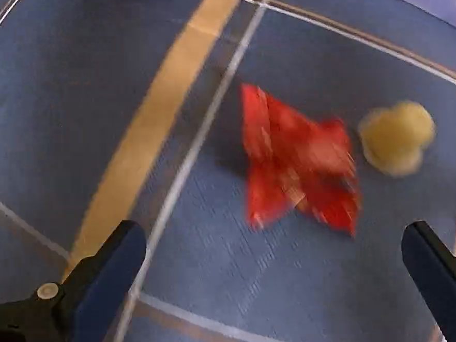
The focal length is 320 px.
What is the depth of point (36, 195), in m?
0.16
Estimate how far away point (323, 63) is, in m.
0.22
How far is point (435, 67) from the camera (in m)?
0.24
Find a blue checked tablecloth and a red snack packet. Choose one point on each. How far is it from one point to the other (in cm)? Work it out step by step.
Blue checked tablecloth: pixel (15, 90), depth ≈ 18.2 cm
Red snack packet: pixel (299, 162), depth ≈ 14.0 cm
Gap across the image ≈ 21.2 cm
Depth gap = 18.2 − 14.0 = 4.2 cm
Total distance = √(gap across the image² + depth gap²) = √(21.2² + 4.2²) = 21.6 cm
